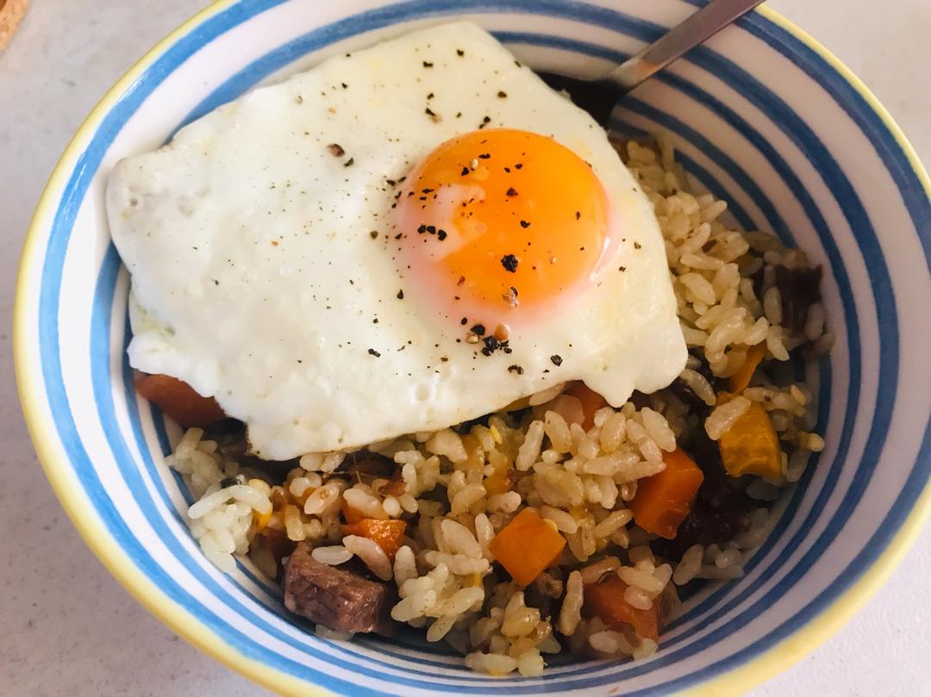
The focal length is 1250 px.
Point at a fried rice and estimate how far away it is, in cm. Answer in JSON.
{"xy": [548, 466], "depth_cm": 24.1}
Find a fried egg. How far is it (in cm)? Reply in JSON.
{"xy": [391, 251], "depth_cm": 24.3}
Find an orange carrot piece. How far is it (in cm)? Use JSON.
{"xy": [666, 495], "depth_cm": 24.2}
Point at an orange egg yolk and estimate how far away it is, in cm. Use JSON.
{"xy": [502, 223], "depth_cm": 24.0}
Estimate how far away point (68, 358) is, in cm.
22.1
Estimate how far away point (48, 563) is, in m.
0.248
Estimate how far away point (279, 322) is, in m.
0.235
